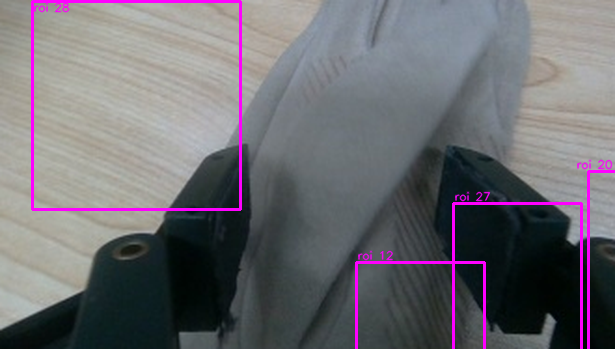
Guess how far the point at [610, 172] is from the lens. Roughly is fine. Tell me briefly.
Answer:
Close to 12 centimetres.
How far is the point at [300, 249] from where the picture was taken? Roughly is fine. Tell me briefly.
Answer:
It's 9 centimetres away.
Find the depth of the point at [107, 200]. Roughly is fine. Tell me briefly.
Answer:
The camera is 13 centimetres from the point at [107, 200].
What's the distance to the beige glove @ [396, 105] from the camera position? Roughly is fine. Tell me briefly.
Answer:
I'd estimate 9 centimetres.
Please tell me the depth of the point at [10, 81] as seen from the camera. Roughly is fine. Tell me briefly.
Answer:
Estimated at 15 centimetres.
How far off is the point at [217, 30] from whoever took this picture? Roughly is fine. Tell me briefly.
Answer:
The camera is 16 centimetres from the point at [217, 30].
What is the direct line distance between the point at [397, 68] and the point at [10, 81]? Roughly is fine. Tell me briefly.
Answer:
15 centimetres
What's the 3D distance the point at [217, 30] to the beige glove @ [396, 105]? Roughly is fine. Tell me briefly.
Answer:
I'd say 9 centimetres.
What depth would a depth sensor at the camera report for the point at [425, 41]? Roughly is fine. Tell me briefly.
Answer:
The point at [425, 41] sits about 10 centimetres away.
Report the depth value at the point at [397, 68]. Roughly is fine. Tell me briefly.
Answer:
Depth: 10 centimetres.
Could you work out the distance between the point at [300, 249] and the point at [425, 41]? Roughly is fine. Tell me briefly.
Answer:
About 6 centimetres apart.
